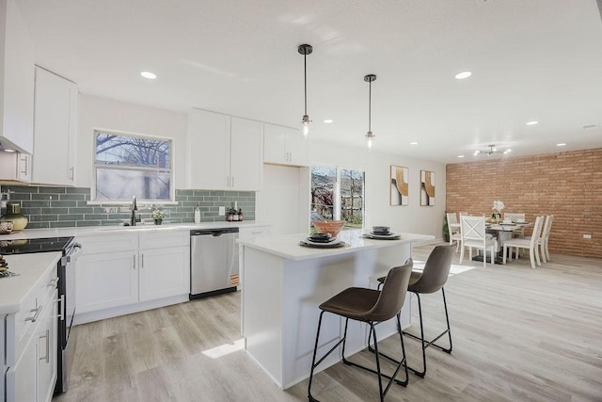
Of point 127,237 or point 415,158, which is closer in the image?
point 127,237

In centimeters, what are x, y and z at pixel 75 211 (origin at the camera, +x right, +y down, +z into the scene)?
(-253, 12, 318)

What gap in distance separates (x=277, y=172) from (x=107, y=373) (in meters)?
3.58

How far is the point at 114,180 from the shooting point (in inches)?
137

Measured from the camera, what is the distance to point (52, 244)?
1.94 meters

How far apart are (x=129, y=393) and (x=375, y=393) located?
1.58m

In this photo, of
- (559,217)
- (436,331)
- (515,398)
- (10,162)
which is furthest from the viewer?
(559,217)

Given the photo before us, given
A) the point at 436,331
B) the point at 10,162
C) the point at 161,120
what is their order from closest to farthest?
the point at 10,162, the point at 436,331, the point at 161,120

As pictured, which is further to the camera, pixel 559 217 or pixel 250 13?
pixel 559 217

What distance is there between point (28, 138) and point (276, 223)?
3.46 metres

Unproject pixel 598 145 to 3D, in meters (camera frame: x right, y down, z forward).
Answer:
(6.20, -1.16, 5.91)

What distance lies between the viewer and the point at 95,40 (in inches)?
83.4

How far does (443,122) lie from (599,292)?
3097 mm

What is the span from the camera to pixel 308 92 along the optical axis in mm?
3121

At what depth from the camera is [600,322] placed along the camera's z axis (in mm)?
2906

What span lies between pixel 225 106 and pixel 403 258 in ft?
8.97

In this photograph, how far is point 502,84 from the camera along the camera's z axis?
2.87m

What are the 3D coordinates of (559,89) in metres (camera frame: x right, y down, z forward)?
(2.71, -1.16, 2.98)

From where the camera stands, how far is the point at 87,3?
1.73 metres

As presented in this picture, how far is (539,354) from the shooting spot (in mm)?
2301

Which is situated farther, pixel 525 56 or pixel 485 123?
pixel 485 123

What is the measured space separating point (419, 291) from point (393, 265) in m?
0.58

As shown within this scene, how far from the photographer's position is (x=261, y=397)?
5.84 ft
